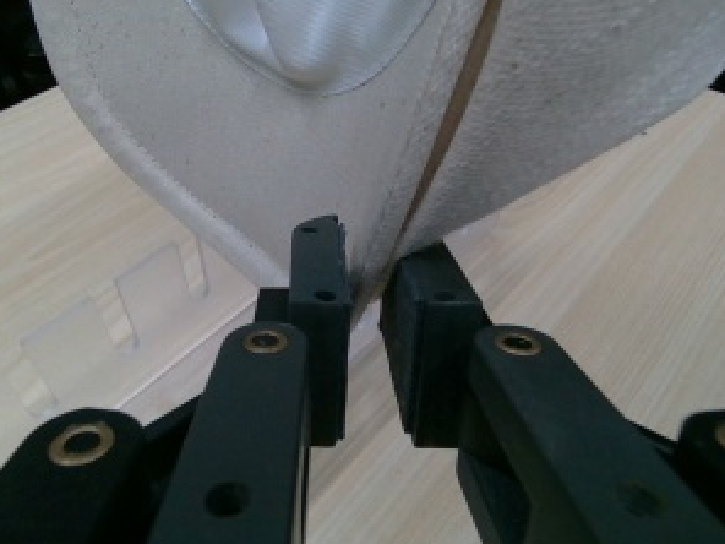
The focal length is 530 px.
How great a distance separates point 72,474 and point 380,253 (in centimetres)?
6.0

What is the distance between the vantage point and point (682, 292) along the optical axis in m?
0.284

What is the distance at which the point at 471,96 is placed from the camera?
0.073 meters

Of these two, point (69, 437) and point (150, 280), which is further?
point (150, 280)

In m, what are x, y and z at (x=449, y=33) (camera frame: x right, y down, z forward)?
(0.011, -0.031, 0.069)

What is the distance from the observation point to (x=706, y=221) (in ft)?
1.044

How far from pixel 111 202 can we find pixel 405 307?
0.295 meters

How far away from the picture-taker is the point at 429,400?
0.283 ft

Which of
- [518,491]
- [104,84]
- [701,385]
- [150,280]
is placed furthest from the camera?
[701,385]

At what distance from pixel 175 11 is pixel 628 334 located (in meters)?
0.241

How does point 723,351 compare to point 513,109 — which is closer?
point 513,109

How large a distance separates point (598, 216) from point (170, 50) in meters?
0.257

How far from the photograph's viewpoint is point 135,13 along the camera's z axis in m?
0.158

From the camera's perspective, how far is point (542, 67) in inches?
2.83

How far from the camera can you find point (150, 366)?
0.798ft

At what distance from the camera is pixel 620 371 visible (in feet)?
0.829

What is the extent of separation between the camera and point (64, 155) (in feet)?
1.181

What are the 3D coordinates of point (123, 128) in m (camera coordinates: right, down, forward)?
(-0.076, -0.046, 0.164)

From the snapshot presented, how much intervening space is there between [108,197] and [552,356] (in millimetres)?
325

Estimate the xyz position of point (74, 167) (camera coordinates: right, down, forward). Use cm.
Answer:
(-19.8, -7.2, 35.1)

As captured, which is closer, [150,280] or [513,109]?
[513,109]

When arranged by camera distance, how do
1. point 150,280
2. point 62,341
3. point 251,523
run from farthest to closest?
point 150,280 > point 62,341 > point 251,523

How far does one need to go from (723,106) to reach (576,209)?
6.73 inches
